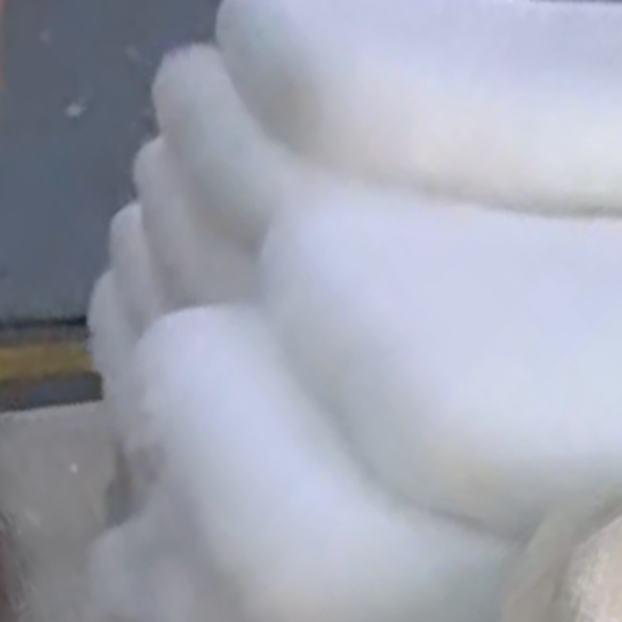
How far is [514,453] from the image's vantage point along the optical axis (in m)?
0.541

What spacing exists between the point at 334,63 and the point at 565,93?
0.453 feet

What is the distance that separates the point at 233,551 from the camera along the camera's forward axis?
0.521m

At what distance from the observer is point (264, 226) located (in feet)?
2.200

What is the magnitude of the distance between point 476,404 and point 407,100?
0.678 ft

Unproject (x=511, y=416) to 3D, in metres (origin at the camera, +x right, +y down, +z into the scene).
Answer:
(0.082, 0.043, 0.558)

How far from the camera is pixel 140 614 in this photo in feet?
2.555

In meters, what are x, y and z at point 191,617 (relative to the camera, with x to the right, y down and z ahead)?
(-0.061, 0.154, 0.689)

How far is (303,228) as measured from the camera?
0.666m

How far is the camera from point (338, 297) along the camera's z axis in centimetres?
61.9

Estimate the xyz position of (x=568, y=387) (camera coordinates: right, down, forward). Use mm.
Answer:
(109, 32, 574)

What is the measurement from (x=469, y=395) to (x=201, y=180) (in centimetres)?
26.6

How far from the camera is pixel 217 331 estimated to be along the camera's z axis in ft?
2.029

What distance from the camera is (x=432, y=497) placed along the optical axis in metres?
0.533

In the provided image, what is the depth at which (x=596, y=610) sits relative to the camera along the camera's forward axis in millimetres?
382
